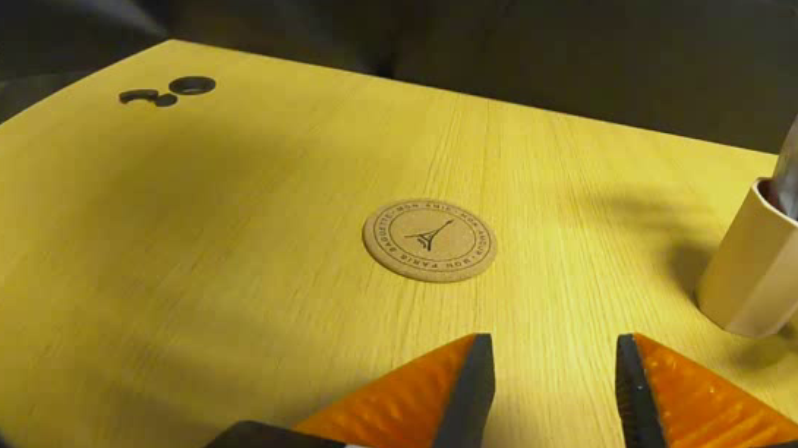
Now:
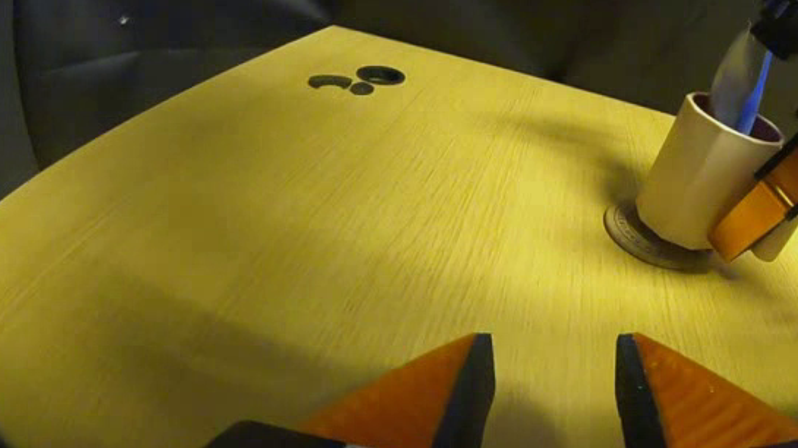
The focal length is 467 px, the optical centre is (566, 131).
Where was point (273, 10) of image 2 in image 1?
[114, 30]
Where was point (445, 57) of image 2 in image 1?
[271, 61]
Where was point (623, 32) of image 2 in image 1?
[439, 17]
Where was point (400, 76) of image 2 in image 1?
[212, 85]
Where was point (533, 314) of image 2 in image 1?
[249, 325]
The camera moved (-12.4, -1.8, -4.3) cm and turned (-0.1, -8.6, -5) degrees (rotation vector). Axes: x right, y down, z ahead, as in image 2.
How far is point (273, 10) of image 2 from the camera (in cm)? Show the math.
Same point in image 1: (114, 30)
Lens distortion: too large to triangulate
Depth ~ 49.8 cm
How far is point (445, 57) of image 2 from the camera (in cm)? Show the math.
Same point in image 1: (271, 61)
Lens distortion: too large to triangulate
Depth ~ 57.6 cm
